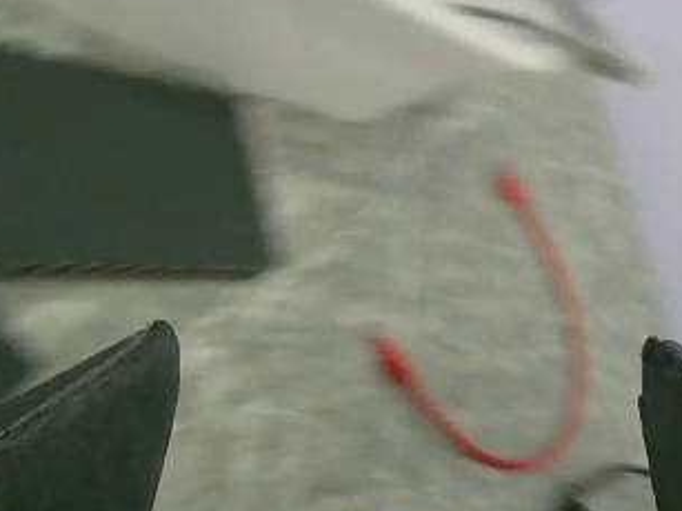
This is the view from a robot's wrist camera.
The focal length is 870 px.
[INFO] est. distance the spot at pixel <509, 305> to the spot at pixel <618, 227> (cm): 25.4
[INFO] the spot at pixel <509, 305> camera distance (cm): 65.1
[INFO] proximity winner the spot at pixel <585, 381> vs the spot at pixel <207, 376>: spot at pixel <207, 376>
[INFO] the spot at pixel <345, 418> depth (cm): 48.9
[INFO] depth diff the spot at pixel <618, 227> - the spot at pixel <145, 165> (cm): 42.6
